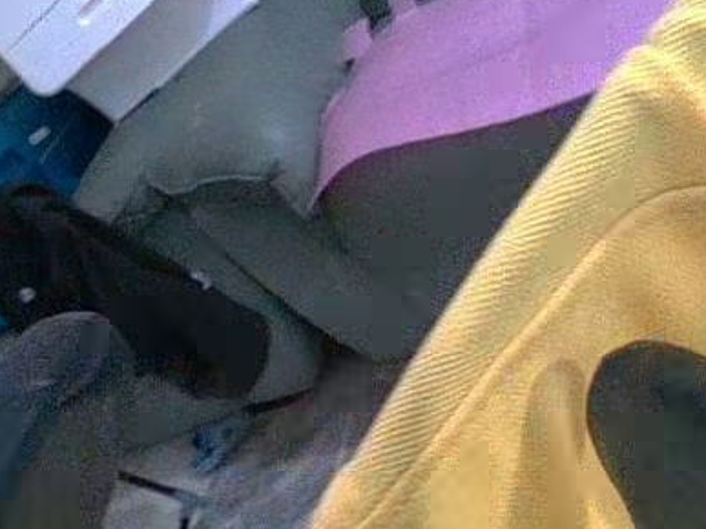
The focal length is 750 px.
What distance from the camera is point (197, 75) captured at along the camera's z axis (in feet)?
3.529

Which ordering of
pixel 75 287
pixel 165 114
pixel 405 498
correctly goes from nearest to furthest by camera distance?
pixel 405 498, pixel 75 287, pixel 165 114

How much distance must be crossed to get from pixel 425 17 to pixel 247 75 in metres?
0.276

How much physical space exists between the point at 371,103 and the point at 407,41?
5.90 inches

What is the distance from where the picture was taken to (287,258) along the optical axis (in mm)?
1042

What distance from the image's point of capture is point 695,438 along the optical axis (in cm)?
8.1

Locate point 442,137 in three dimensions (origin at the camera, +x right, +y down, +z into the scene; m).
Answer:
(0.100, -0.142, 0.853)

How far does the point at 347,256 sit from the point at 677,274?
35.43 inches

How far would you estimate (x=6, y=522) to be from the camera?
0.061 metres

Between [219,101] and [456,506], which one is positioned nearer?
[456,506]

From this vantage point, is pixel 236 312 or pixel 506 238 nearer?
pixel 506 238

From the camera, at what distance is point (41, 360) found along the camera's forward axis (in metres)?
0.080

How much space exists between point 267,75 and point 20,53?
35.7 centimetres

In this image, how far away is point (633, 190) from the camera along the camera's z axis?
0.105 m

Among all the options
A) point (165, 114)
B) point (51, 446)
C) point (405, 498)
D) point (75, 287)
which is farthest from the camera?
point (165, 114)

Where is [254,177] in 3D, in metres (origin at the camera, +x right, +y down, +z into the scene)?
(-0.125, -0.108, 0.934)

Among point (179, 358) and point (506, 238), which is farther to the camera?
point (179, 358)

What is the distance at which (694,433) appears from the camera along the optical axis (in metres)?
0.081

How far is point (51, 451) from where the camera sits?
70mm

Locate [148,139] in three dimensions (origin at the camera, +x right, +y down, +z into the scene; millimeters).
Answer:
(-282, -171, 1018)

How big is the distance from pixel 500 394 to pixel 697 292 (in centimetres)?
3.4

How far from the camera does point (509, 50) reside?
91.5cm

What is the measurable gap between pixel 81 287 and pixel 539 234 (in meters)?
0.791
